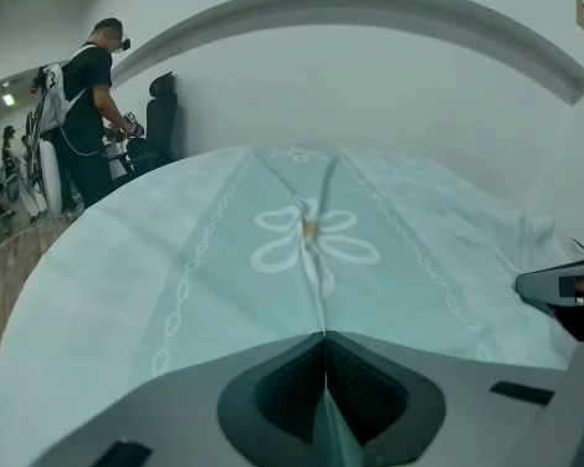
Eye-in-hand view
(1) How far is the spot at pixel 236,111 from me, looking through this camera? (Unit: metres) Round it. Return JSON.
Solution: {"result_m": 1.13}
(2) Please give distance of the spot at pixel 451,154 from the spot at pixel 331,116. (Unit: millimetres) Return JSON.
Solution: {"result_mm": 675}
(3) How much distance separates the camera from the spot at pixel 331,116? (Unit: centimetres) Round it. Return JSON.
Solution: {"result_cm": 92}
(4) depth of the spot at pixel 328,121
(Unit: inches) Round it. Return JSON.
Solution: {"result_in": 37}
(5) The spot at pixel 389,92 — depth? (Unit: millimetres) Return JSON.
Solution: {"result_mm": 730}
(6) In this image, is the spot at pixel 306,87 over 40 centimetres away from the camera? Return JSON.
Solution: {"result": true}
